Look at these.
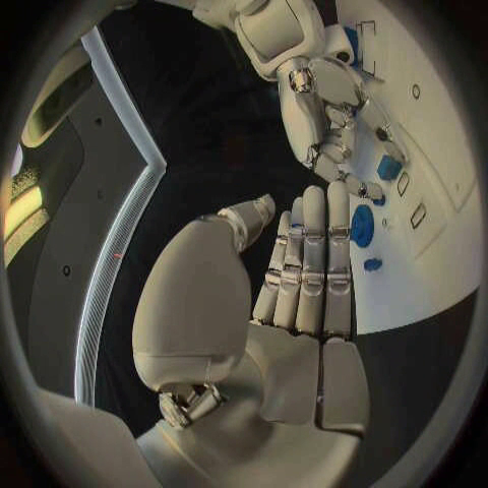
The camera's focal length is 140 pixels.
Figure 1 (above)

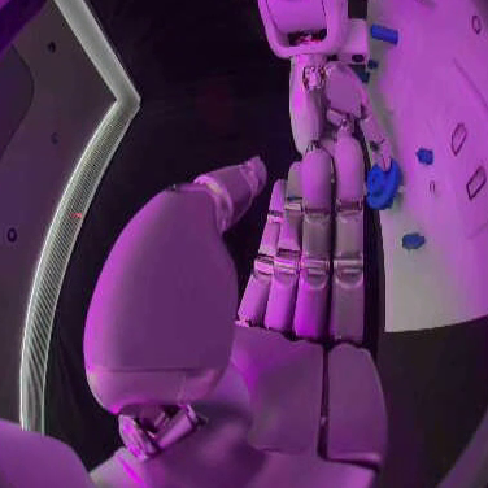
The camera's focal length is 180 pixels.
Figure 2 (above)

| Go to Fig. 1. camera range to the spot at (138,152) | 104.3 centimeters |
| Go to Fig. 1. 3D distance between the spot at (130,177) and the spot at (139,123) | 47.9 centimeters |
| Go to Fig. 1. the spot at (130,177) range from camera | 98.5 centimeters |
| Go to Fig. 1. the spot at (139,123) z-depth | 96.0 centimeters |
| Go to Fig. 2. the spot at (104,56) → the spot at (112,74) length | 14.4 centimeters |
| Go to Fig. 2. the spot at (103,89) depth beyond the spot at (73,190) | 12.2 centimeters |
